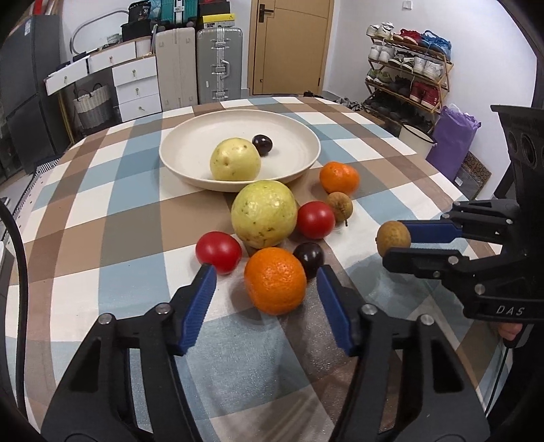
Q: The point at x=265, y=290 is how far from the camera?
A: ~104 mm
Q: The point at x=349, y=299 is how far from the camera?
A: ~82 mm
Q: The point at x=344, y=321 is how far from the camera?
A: ~70 mm
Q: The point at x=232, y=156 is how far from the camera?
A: ~168 mm
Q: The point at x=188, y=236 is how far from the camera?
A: ~164 mm
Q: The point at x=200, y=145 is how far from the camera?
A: ~260 mm
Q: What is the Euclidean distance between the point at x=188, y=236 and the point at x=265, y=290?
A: ~90 mm
